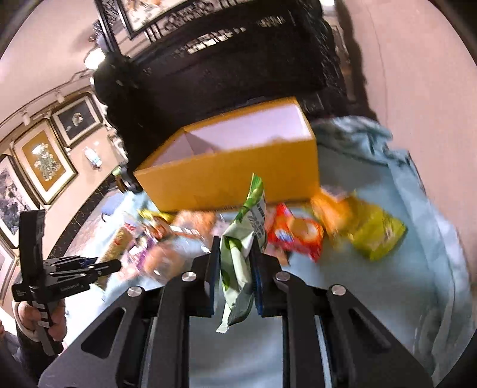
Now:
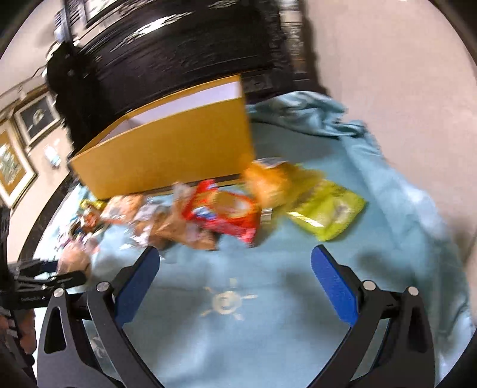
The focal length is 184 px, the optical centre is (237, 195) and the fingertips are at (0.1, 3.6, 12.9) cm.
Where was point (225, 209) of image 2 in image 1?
[300, 233]
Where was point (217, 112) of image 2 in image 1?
[292, 150]
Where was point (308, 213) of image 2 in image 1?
[363, 237]
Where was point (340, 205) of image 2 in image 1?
[388, 230]
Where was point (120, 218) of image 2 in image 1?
[192, 231]
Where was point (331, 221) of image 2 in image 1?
[380, 244]
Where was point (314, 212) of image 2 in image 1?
[368, 236]
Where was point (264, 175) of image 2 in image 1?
[332, 205]
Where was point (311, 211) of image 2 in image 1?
[365, 235]
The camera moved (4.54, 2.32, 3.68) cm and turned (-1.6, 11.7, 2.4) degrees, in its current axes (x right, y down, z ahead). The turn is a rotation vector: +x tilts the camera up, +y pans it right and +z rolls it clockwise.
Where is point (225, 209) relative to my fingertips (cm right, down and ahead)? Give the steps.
Same point in image 1: (300, 233)
Lens distortion: too large to triangulate
Depth ~ 18.5 cm
Right of the camera = (x - centre x) * depth / focal length = (225 - 237) * 18.5 / 184 = -1.2 cm
Down from the camera = (y - centre y) * depth / focal length = (209 - 195) * 18.5 / 184 = 1.4 cm
From the fingertips = (right, down, depth) - fingertips = (-1.2, 1.4, 18.5) - (0.1, 3.6, 12.9) = (-1.3, -2.2, 5.6) cm
Would the fingertips close on that exact spot? no
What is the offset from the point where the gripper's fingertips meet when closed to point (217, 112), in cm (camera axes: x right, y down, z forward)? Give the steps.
Same point in image 1: (292, 150)
Lens distortion: too large to triangulate
Depth ~ 18.7 cm
Right of the camera ~ -2.2 cm
Down from the camera ~ -9.1 cm
From the fingertips = (right, down, depth) - fingertips = (-2.2, -9.1, 18.7) - (0.1, 3.6, 12.9) = (-2.3, -12.7, 5.8) cm
Would the fingertips close on that exact spot? no
